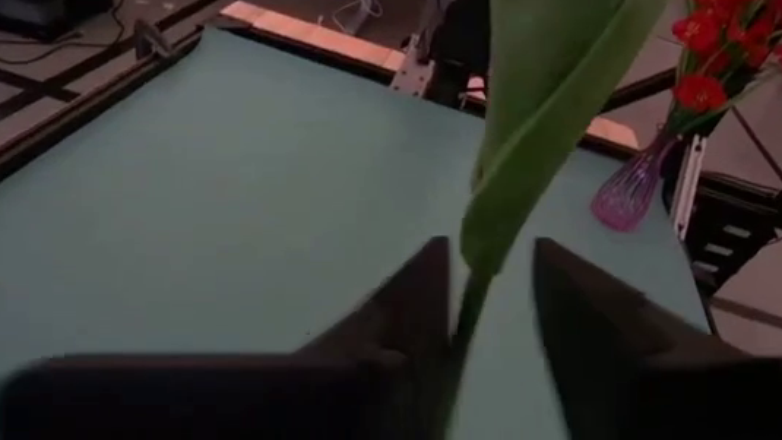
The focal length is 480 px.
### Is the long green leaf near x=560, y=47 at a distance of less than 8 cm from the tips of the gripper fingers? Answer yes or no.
Yes

